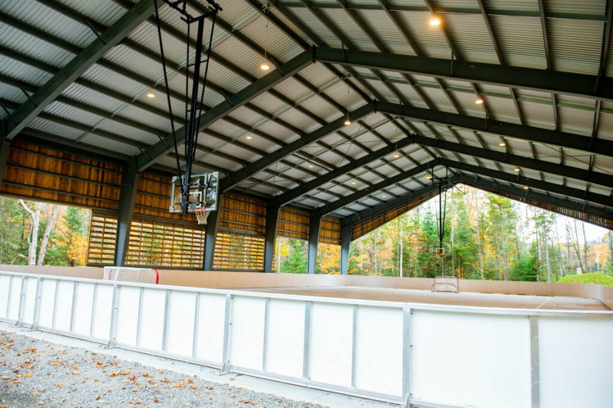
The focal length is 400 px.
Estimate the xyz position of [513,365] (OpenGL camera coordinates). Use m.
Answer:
(2.40, -1.87, -4.61)

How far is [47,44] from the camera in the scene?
46.1 ft

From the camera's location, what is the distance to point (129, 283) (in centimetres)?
791

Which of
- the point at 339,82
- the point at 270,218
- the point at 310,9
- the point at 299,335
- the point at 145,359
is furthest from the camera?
the point at 270,218

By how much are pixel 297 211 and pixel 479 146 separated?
17208 millimetres

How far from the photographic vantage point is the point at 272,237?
32156 mm

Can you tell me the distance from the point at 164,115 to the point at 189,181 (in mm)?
6509

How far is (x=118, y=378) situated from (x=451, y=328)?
4.97m

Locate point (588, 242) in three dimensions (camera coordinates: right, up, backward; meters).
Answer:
(30.19, -4.13, -42.56)

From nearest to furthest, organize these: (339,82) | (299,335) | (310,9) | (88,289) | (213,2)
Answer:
1. (299,335)
2. (88,289)
3. (213,2)
4. (310,9)
5. (339,82)

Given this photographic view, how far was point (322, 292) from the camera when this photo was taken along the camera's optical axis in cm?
2359

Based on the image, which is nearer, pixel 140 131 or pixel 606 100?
pixel 606 100

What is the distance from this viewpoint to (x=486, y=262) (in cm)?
4266

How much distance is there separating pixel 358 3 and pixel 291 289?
1772 centimetres

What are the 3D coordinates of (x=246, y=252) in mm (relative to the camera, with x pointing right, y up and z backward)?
(-4681, -3750, -30969)

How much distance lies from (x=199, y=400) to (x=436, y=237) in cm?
4295

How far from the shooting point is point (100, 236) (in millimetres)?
21531

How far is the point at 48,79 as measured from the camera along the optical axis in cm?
1561

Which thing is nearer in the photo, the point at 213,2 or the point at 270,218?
the point at 213,2

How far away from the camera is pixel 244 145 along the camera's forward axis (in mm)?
24312

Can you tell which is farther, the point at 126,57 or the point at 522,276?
the point at 522,276

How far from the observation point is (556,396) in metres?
4.46

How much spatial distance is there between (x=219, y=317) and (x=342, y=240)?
35.3 m
